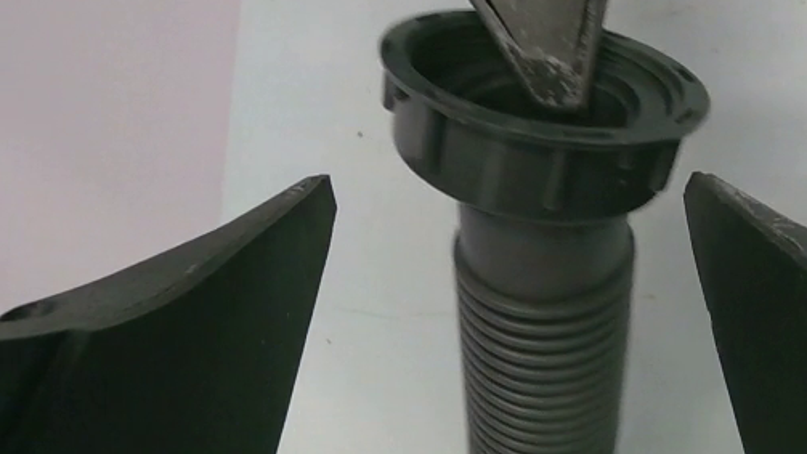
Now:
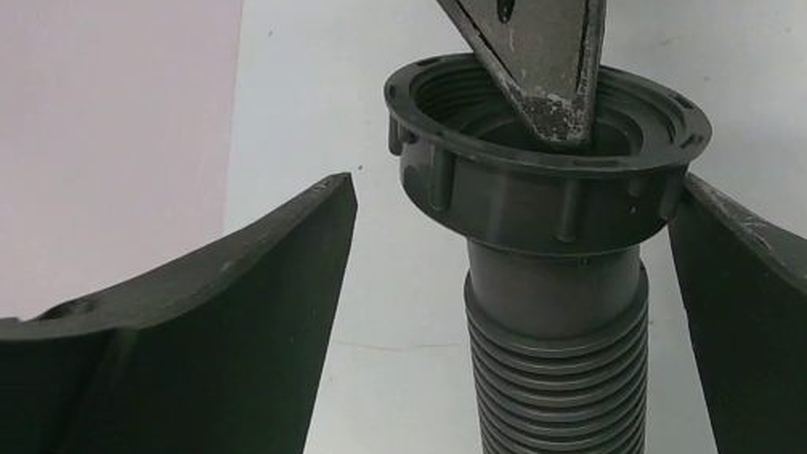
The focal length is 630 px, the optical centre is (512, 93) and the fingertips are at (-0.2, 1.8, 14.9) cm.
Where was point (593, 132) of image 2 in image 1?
[591, 97]
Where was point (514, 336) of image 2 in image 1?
[501, 296]
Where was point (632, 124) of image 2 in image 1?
[631, 93]
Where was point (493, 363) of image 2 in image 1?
[479, 322]
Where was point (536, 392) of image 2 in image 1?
[521, 352]
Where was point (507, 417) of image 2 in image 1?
[493, 375]
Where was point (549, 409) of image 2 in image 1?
[533, 369]
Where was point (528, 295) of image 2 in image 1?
[516, 258]
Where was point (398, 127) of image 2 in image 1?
[390, 84]
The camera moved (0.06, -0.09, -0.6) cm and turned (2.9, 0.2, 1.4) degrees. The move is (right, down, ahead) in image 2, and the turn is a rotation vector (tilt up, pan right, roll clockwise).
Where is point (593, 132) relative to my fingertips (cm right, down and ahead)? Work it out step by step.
Same point in image 1: (591, 97)
Lens distortion: small
Without the rotation = (591, 97) rotated by (-2.9, -0.2, -1.4) degrees = (589, 127)
Shift in y = 127 − 132 = -5 px, too small to triangulate
Depth ≈ 14.8 cm
Right of the camera = (x − centre x) × depth ÷ focal length = (593 − 512) × 14.8 ÷ 630 = 1.9 cm
Down from the camera = (y − centre y) × depth ÷ focal length = (132 − 93) × 14.8 ÷ 630 = 0.9 cm
Offset = (right, down, depth) − fingertips = (1.9, 0.9, 14.8) − (-0.2, 1.8, 14.9) = (2.1, -0.9, -0.1) cm
Is that point where the fingertips would close? maybe
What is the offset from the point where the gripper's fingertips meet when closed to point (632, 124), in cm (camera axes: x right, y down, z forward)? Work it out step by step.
Same point in image 1: (631, 93)
Lens distortion: small
Without the rotation = (631, 93) rotated by (-2.9, -0.2, -1.4) degrees = (629, 122)
Shift in x = 629 − 632 = -3 px, too small to triangulate
Depth ≈ 14.3 cm
Right of the camera = (x − centre x) × depth ÷ focal length = (632 − 512) × 14.3 ÷ 630 = 2.7 cm
Down from the camera = (y − centre y) × depth ÷ focal length = (124 − 93) × 14.3 ÷ 630 = 0.7 cm
Offset = (right, down, depth) − fingertips = (2.7, 0.7, 14.3) − (-0.2, 1.8, 14.9) = (2.9, -1.1, -0.6) cm
Is that point where the fingertips would close? maybe
